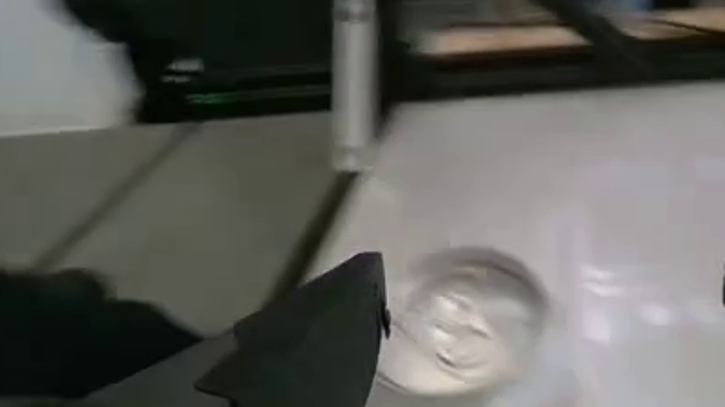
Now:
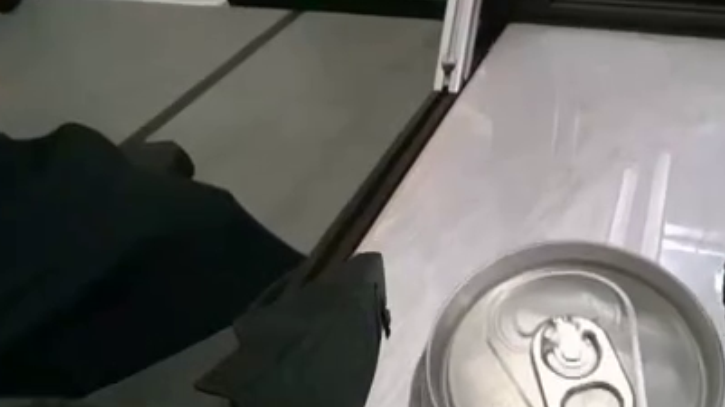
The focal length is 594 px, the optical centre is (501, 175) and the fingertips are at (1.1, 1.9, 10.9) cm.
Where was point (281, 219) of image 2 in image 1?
[207, 316]
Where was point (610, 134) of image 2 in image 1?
[504, 186]
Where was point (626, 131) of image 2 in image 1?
[516, 180]
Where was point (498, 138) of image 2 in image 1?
[408, 207]
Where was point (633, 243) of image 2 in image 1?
[551, 286]
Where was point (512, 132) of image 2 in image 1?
[420, 200]
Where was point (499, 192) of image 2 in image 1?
[419, 253]
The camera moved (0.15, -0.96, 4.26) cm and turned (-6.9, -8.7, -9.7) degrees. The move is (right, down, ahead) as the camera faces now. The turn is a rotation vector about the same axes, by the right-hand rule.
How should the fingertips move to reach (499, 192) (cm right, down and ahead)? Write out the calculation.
Match in image 1: (419, 253)
Lens distortion: small
Without the rotation = (419, 253) rotated by (6.9, 8.7, 9.7) degrees = (504, 174)
Disparity in y = 174 - 192 = -18 px
Pixels from centre = 174 - 175 = -1 px
Depth = (focal length * move down - pixels from centre * move ahead) / disparity = (594 * (-0.96) - (-1) * 4.26) / (-18) = (-570.24 - (-4.26)) / (-18) = -565.98 / (-18) = 31.4 cm
Right of the camera = (x - centre x) * depth / focal length = (499 - 501) * 31.4 / 594 = -0.1 cm
Down from the camera = (y - centre y) * depth / focal length = (192 - 175) * 31.4 / 594 = 0.9 cm
From the fingertips = (right, down, depth) - fingertips = (-0.1, 0.9, 31.4) - (1.1, 1.9, 10.9) = (-1.2, -1.0, 20.5) cm
Between the fingers? no
